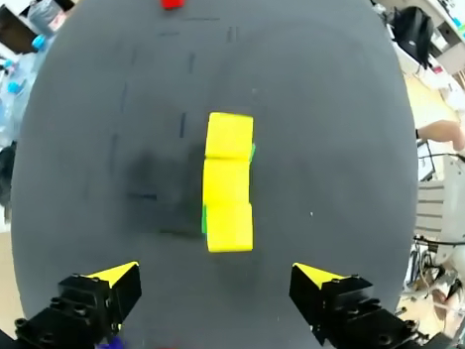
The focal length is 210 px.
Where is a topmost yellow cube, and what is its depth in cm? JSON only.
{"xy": [229, 136], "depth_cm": 13.9}
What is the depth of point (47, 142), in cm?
23.0
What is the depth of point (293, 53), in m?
0.232
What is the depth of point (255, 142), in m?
0.227
